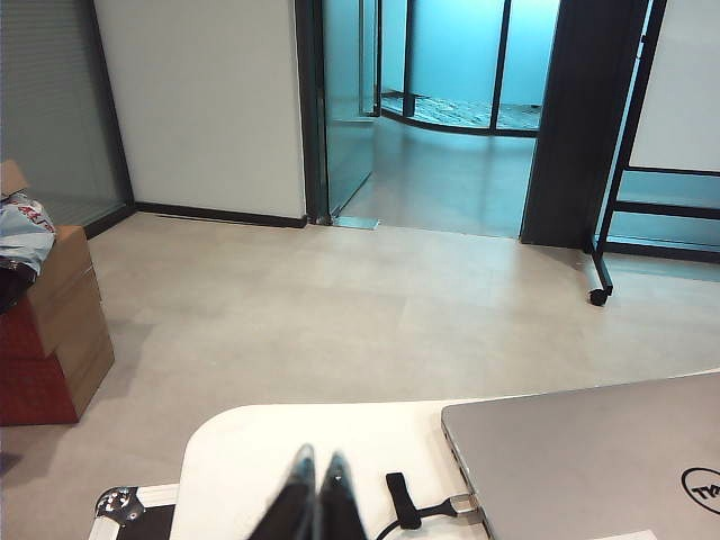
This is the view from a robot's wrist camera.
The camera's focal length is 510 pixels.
Tell me the distance from the camera to pixel 97,57.
About 2.35 m
Determine whether pixel 590,339 is located at a distance greater than 3 m from the camera. True or false?
False
Would you say pixel 7,474 sits under 2 m away from the camera? True or false?
True
Please tell me the depth of pixel 404,178 as seen from the camera.
About 3.24 m
Checking: how far is pixel 123,240 from my camera right now?
About 2.38 m
